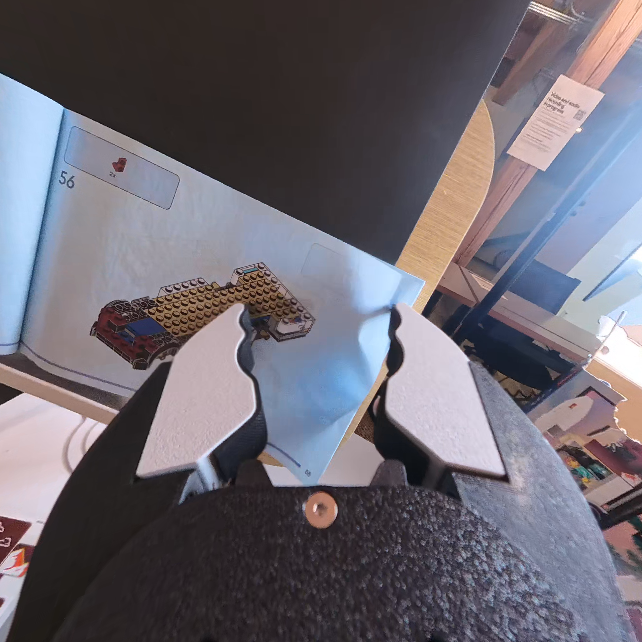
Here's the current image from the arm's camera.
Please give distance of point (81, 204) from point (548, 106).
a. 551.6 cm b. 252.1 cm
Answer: b
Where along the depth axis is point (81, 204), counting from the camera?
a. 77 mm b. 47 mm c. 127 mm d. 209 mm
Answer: c
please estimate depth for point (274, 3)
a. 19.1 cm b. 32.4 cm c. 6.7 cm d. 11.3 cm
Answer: d
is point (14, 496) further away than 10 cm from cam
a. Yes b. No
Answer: a
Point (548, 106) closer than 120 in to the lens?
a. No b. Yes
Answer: b
